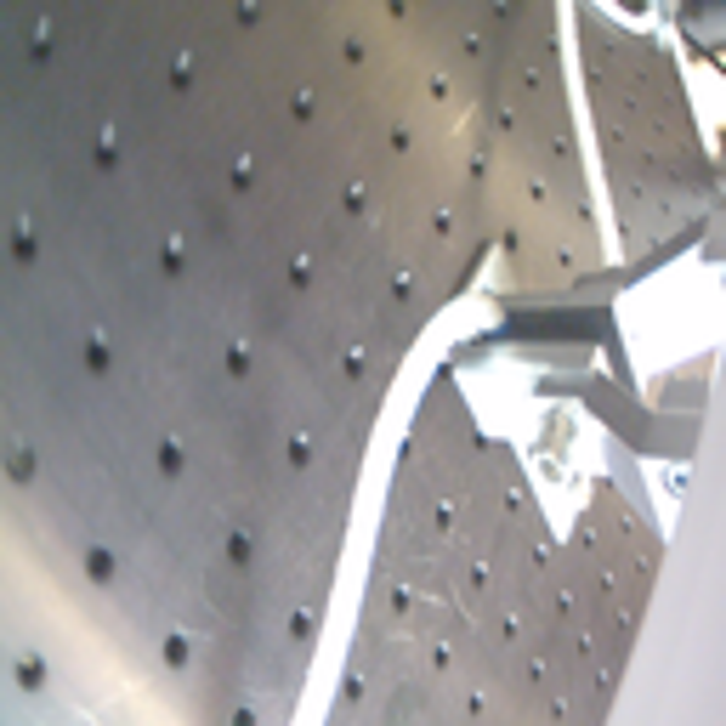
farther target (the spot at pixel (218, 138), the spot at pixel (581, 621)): spot at pixel (581, 621)
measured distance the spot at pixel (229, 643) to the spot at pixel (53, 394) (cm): 6.2
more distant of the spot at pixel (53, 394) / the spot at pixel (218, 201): spot at pixel (218, 201)
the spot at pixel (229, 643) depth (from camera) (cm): 13.9
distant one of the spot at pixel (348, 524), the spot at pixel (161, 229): spot at pixel (348, 524)
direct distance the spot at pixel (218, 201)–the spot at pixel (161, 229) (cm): 1.6
